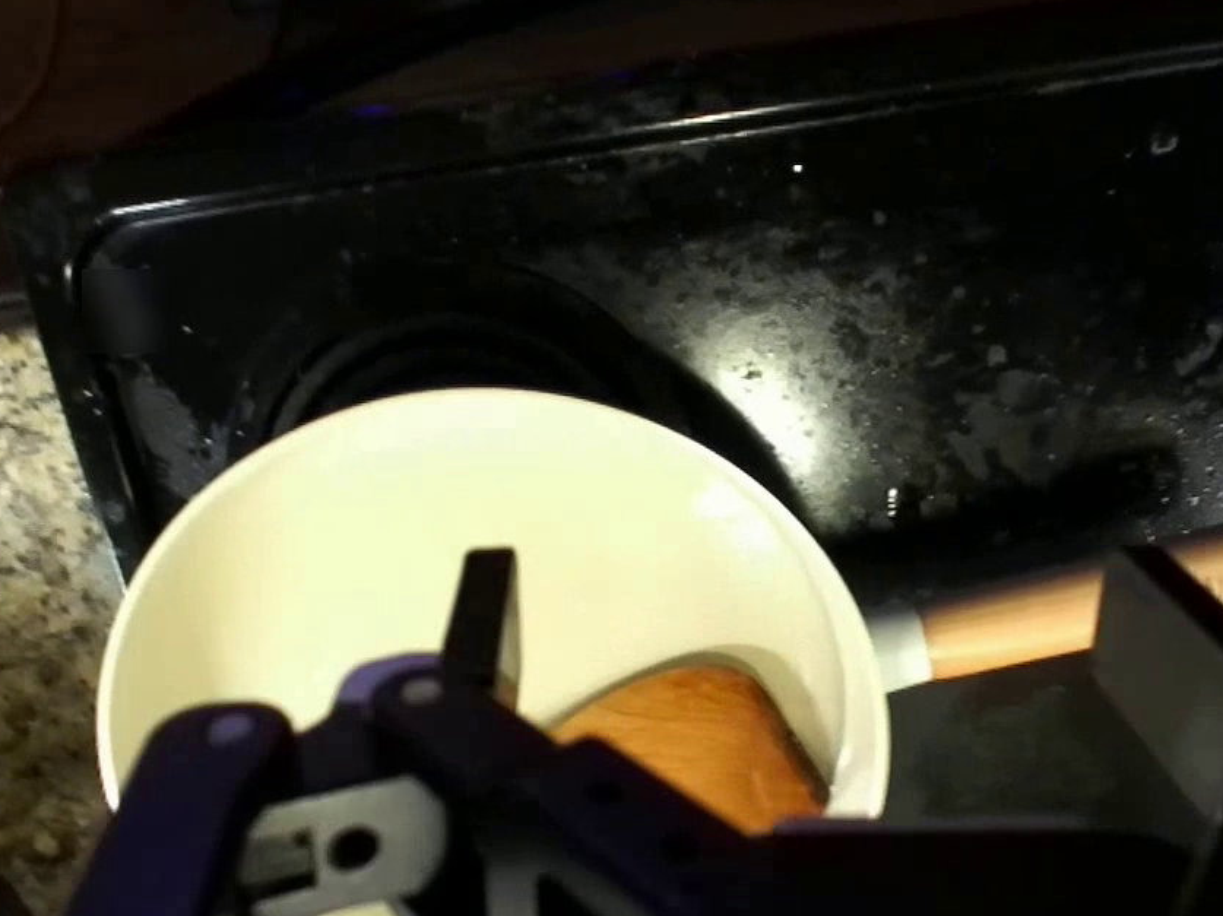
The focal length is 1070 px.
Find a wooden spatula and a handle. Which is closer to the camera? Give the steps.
Wooden spatula: at (690, 718), depth ≈ 42.7 cm
Handle: at (1014, 623), depth ≈ 38.6 cm
Compare the depths: 38.6 < 42.7
Closer to the camera: handle
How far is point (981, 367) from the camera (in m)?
0.415
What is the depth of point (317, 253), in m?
0.400
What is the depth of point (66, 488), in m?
0.487
